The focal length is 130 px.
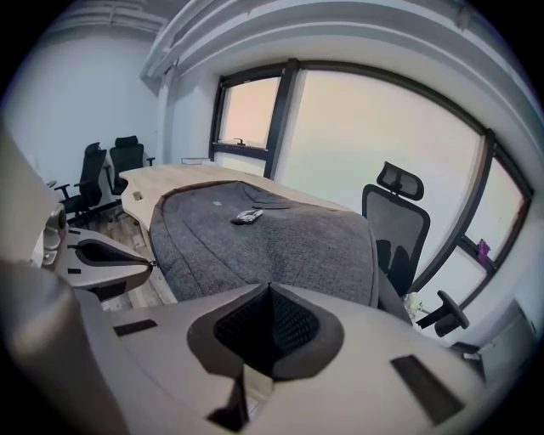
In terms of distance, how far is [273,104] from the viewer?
91.8 cm

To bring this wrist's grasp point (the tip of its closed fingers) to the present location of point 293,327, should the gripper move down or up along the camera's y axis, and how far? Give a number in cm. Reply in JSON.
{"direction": "down", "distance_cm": 1.8}

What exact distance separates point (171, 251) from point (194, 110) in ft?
5.427

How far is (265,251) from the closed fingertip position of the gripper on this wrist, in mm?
54

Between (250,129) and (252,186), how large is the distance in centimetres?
109.5

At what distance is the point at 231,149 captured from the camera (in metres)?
1.274

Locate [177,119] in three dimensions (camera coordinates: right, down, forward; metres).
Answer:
(-1.242, -1.339, 1.213)

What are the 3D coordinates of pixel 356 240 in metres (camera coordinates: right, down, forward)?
(0.112, 0.026, 0.150)

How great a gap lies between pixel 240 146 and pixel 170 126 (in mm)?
1267

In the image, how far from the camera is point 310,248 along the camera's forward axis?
0.447 ft

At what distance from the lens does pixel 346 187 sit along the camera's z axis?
874 millimetres

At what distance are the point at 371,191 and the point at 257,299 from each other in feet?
2.516

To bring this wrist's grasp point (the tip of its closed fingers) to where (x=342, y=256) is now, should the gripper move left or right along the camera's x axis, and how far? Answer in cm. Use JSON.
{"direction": "right", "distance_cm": 8.3}

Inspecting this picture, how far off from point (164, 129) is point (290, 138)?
1.785 m

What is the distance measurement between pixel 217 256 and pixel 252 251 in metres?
0.047

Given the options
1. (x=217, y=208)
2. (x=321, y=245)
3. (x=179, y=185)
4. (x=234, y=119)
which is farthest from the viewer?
(x=234, y=119)

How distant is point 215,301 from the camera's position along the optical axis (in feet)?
0.227

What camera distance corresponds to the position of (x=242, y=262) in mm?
148

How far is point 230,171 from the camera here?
873 mm

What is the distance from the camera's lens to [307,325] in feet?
0.197

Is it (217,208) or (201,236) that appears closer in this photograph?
(201,236)

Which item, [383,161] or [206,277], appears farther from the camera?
[383,161]

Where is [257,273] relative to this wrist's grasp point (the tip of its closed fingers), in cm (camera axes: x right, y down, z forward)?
(-0.8, 0.5, 2.8)

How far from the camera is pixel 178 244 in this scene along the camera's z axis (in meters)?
0.153

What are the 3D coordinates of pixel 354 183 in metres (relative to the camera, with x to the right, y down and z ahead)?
(0.611, -0.268, 0.833)

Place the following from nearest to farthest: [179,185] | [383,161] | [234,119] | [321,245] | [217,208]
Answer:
1. [321,245]
2. [217,208]
3. [179,185]
4. [383,161]
5. [234,119]

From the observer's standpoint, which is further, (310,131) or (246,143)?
(246,143)
